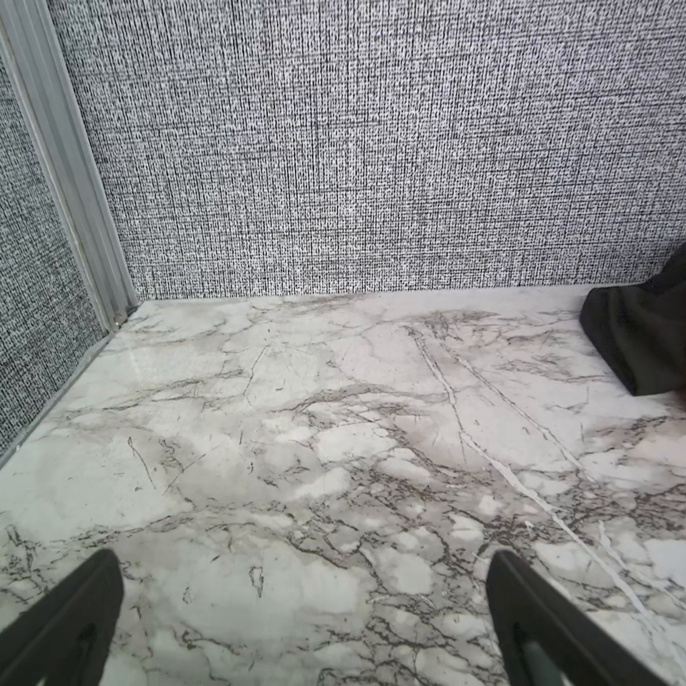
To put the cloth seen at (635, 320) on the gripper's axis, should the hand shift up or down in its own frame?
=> down
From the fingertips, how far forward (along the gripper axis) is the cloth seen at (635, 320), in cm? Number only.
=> 24.5
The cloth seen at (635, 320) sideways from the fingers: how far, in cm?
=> right: 29.7
